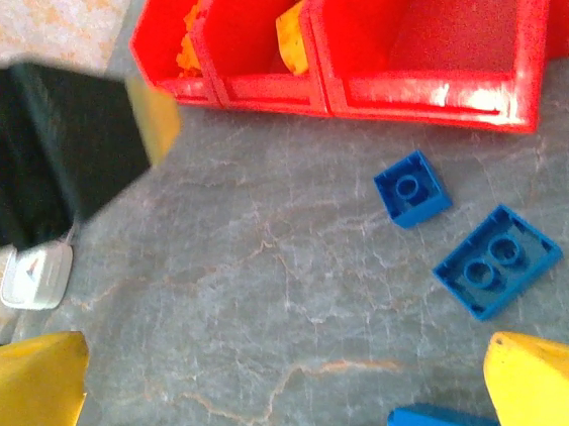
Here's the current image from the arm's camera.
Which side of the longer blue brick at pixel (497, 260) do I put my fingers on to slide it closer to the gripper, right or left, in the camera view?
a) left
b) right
b
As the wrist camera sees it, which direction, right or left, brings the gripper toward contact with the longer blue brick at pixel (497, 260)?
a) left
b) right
b
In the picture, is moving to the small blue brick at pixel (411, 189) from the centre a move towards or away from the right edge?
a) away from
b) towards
b
